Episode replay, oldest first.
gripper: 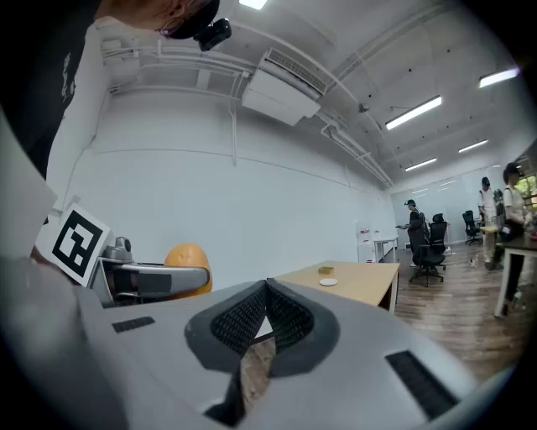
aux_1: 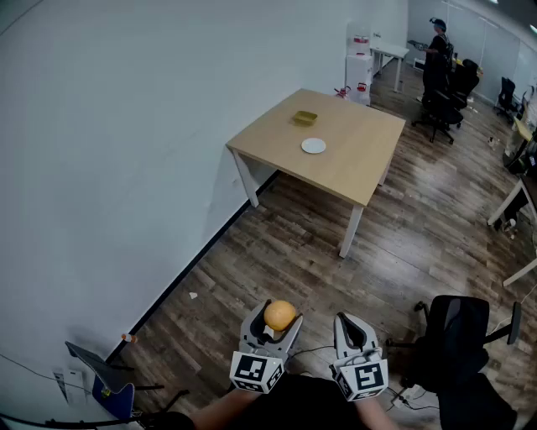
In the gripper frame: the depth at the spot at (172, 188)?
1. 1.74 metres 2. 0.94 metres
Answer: 2.
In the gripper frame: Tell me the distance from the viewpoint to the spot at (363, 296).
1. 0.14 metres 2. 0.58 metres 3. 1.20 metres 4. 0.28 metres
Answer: 2.
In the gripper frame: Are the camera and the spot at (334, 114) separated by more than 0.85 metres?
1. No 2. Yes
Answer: 2.
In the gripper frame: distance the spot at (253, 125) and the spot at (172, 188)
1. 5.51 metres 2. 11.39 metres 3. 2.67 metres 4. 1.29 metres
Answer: 4.
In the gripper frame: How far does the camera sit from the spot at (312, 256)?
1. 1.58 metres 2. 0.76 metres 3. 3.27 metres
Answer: 1.
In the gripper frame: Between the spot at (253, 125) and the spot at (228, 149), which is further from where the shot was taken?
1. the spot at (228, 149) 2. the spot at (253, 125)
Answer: 2.
